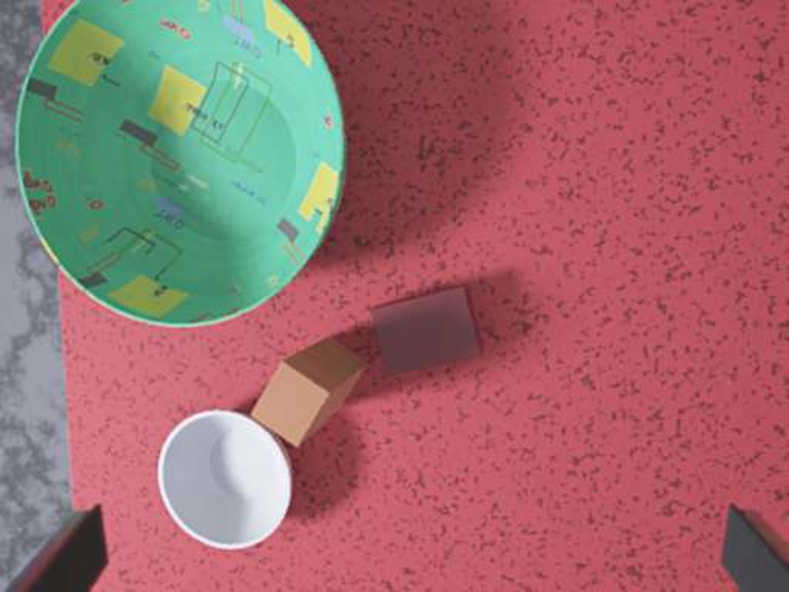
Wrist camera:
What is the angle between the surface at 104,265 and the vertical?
28°.
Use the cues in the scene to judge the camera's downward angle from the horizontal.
77°.
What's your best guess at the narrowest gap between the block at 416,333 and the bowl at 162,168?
2.3 inches.
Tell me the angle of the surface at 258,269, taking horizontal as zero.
42°.
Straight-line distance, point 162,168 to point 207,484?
10.2 inches.
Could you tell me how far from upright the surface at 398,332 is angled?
90°.
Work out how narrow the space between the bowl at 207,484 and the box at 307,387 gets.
1.3 inches.
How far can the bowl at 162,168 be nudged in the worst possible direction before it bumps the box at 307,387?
1.6 inches.
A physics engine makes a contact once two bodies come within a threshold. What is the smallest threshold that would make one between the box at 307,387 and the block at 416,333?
0.7 inches.
